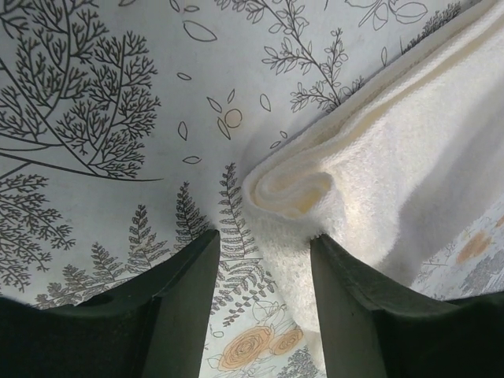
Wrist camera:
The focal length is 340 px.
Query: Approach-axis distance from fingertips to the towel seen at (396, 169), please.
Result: 4.4 cm.
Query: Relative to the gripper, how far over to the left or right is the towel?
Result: Right 7.0 cm.
